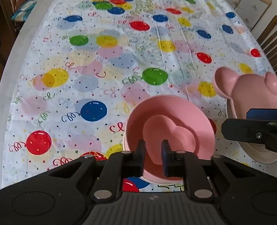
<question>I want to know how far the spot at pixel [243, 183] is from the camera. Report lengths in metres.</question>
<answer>0.059 metres</answer>
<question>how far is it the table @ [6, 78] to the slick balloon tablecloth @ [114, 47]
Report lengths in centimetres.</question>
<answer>25.7 centimetres</answer>
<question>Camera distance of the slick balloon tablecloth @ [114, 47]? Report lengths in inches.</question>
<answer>14.1 inches</answer>
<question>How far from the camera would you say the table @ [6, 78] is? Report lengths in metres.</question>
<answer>0.285 metres</answer>
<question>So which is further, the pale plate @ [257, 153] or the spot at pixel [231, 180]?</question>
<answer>the pale plate @ [257, 153]</answer>
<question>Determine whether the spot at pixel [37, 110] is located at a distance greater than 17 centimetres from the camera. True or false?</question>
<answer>true</answer>
